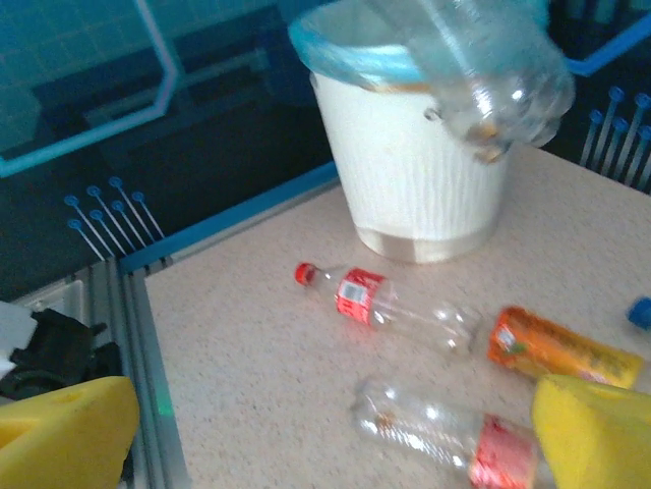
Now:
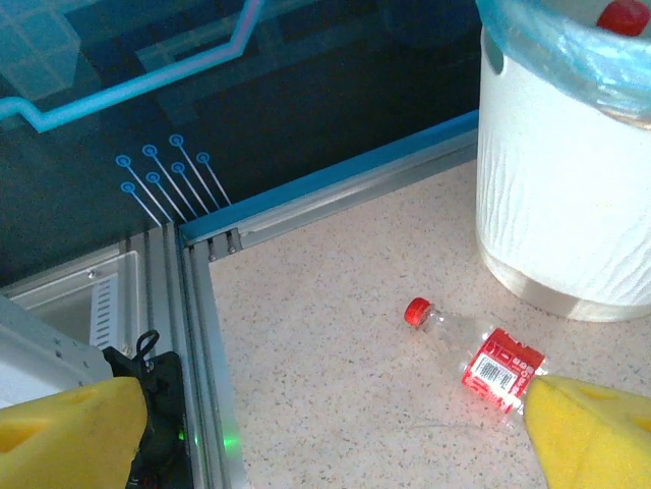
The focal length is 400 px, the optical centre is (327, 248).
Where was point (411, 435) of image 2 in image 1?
[306, 360]
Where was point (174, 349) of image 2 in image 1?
[113, 340]
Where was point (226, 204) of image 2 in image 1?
[160, 237]
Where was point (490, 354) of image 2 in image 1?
[350, 279]
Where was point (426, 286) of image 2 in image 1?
[316, 264]
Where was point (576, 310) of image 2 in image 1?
[417, 252]
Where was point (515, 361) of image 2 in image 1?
[366, 280]
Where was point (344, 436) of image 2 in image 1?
[254, 371]
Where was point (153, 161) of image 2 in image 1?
[96, 200]
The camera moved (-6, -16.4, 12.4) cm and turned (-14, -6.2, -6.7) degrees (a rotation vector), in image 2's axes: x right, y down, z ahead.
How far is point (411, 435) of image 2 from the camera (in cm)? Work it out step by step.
Same point in image 1: (306, 360)
Lens distortion: small
Without the rotation = (306, 360) rotated by (14, 6.2, 6.7) degrees = (343, 259)
Disparity in y = 259 − 435 = -176 px
Pixels from centre = 259 − 248 = 11 px
Depth = (focal length × move down − pixels from centre × move ahead) / disparity = (400 × (-16.4) − 11 × 12.4) / (-176) = (-6560 − 136.4) / (-176) = -6696.4 / (-176) = 38.0 cm
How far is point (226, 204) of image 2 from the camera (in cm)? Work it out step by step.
Same point in image 1: (160, 237)
Lens distortion: small
Without the rotation = (160, 237) rotated by (14, 6.2, 6.7) degrees = (211, 122)
Disparity in y = 122 − 204 = -82 px
Pixels from centre = 122 − 248 = -126 px
Depth = (focal length × move down − pixels from centre × move ahead) / disparity = (400 × (-16.4) − (-126) × 12.4) / (-82) = (-6560 − (-1562.4)) / (-82) = -4997.6 / (-82) = 60.9 cm
